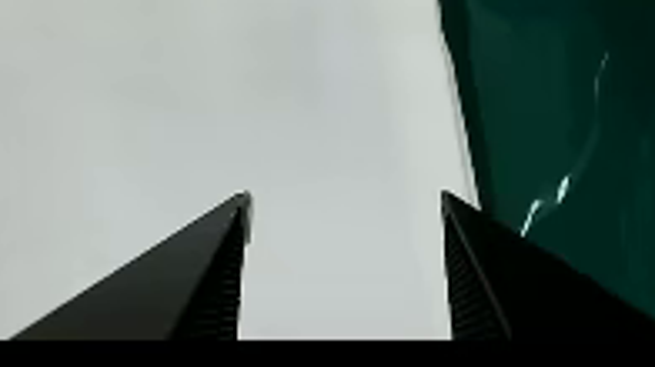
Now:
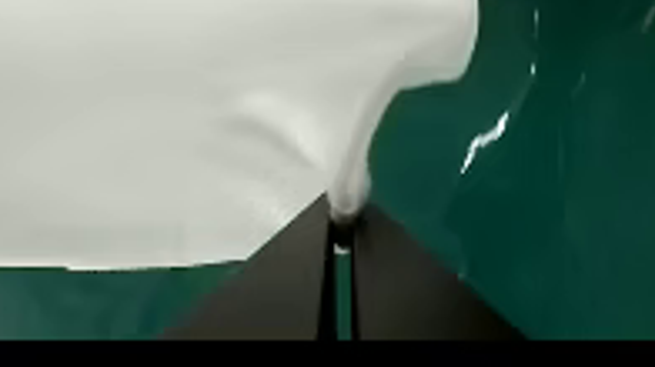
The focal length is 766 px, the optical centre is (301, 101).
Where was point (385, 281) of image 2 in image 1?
on the gripper
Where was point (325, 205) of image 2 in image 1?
on the gripper
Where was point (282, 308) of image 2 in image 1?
on the gripper
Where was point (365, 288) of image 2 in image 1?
on the gripper
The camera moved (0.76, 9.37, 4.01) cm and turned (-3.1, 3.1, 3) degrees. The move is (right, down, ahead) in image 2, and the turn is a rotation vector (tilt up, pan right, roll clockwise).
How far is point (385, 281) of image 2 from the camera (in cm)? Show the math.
Match in image 1: it moves with the camera, so can't triangulate
Depth ≈ 12.1 cm
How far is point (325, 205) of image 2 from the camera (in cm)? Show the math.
Match in image 1: it moves with the camera, so can't triangulate
Depth ≈ 15.7 cm
